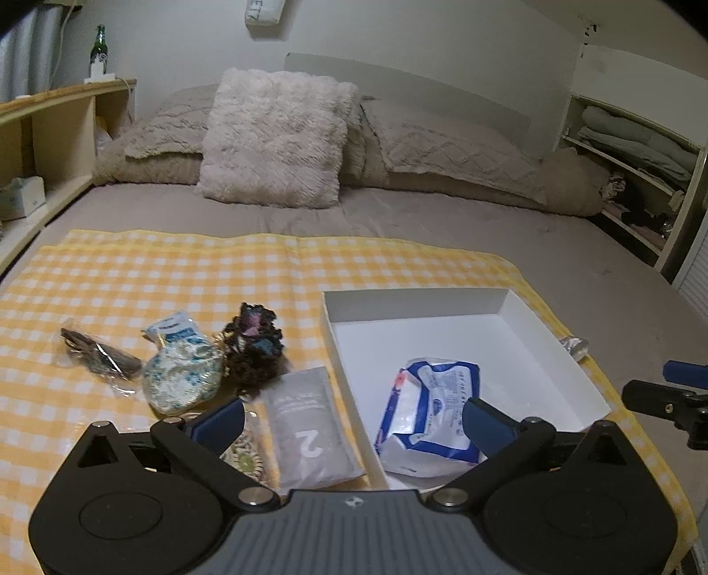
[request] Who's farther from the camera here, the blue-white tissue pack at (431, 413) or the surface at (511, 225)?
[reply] The surface at (511, 225) is more distant.
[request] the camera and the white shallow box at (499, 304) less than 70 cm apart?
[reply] yep
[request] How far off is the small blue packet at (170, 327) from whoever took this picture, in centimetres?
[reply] The small blue packet at (170, 327) sits about 36.3 cm away.
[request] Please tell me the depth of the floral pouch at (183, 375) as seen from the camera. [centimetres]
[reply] Maybe 27.9 cm.
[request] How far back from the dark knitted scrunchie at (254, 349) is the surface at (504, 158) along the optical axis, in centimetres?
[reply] Approximately 69.4 cm.
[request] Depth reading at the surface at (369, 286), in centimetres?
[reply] 52.8 cm from the camera.
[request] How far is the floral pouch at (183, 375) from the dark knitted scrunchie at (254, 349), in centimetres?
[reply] Approximately 7.7 cm.
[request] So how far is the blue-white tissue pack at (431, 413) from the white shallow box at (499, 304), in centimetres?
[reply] Straight line: 32.1 cm.
